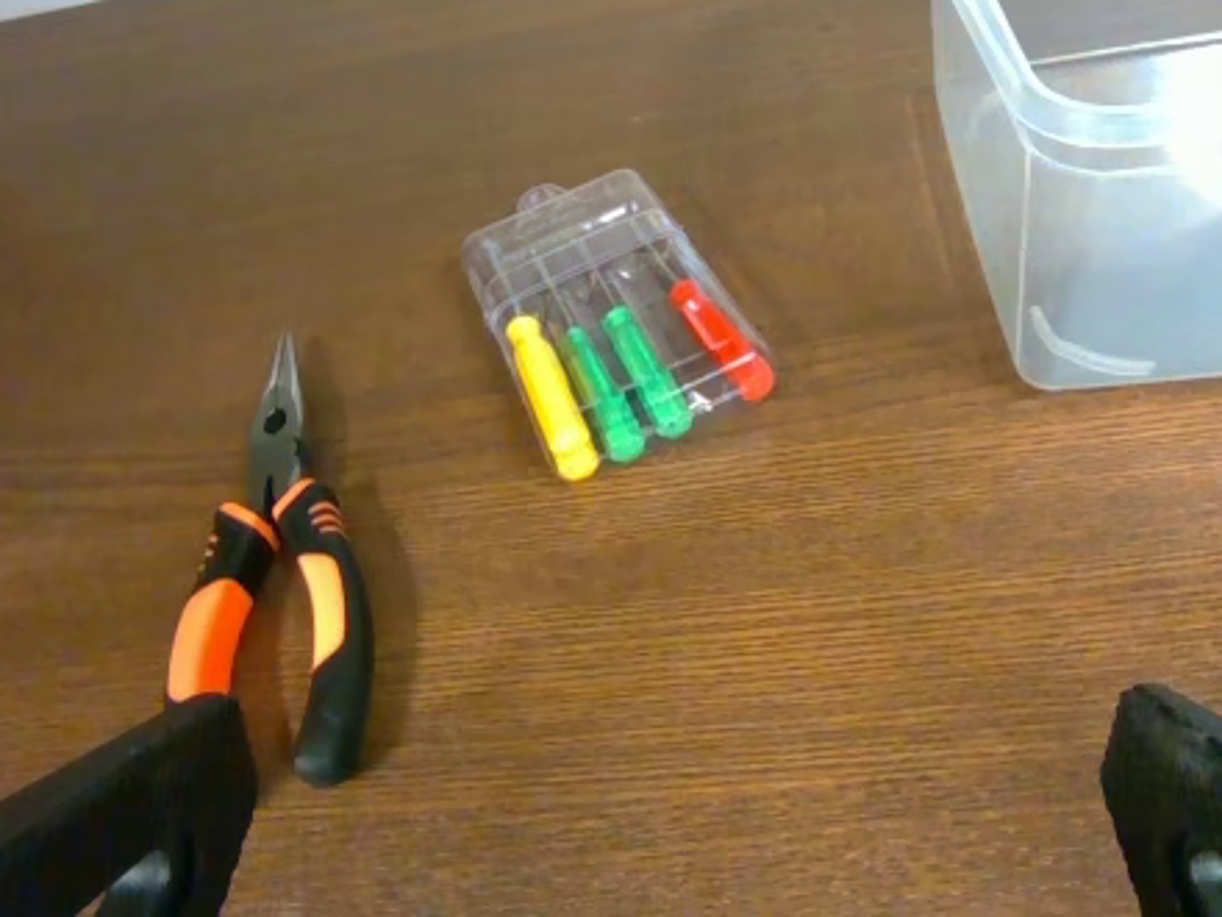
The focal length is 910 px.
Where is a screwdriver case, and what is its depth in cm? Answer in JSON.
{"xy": [637, 351], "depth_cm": 28.2}
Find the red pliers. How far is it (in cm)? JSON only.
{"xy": [290, 512], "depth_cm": 25.8}
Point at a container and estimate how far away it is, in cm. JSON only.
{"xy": [1178, 140], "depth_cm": 18.0}
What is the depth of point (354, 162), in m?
0.401
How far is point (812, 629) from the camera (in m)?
0.225
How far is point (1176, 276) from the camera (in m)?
0.213
